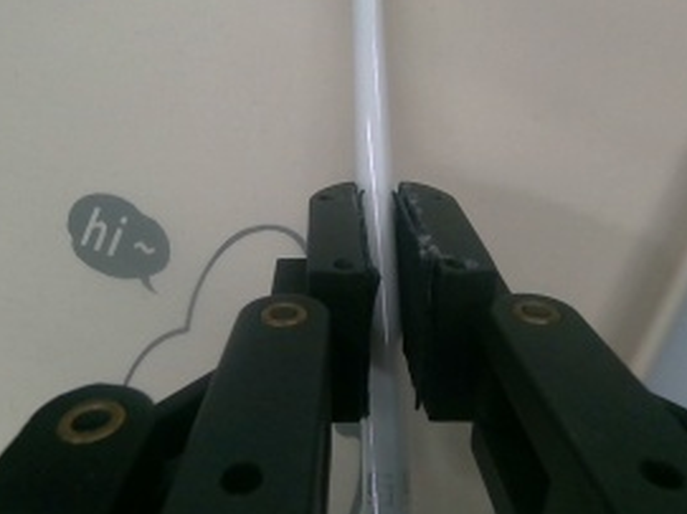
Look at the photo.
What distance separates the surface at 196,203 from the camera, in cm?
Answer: Roughly 12.2 cm.
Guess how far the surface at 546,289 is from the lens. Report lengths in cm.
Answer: It's about 9.7 cm away.
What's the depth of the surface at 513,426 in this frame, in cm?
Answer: I'd say 7.3 cm.
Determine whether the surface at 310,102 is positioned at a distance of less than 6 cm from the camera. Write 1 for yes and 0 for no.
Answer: 0
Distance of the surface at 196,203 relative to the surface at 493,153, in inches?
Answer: Roughly 2.5 in in a straight line.
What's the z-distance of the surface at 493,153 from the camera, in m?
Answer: It's roughly 0.104 m from the lens.
